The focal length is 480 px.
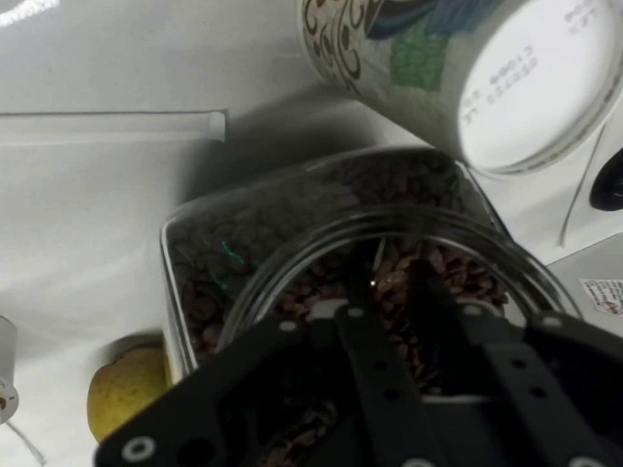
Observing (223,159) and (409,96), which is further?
(223,159)

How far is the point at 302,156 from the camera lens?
0.858ft

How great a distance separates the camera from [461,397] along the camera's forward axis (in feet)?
0.32

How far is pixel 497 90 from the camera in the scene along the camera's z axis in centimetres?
14.1

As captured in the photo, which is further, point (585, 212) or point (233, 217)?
point (585, 212)

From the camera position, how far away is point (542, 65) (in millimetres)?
142

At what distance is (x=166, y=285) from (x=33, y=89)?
0.11 metres

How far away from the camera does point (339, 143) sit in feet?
0.87

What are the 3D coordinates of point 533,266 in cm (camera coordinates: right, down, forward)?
(7.3, 1.1, 15.7)

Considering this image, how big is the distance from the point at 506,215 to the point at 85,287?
28.0 centimetres

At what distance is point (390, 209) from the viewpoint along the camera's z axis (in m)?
0.16

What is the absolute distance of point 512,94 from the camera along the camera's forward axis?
0.14 metres

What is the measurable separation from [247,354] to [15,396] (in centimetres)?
19.6

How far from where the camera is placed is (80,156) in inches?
8.78

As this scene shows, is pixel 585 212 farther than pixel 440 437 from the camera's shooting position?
Yes

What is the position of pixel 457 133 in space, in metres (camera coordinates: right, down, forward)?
(0.044, -0.030, 0.145)

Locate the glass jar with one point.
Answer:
(405, 222)

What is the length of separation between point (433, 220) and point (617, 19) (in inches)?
3.03
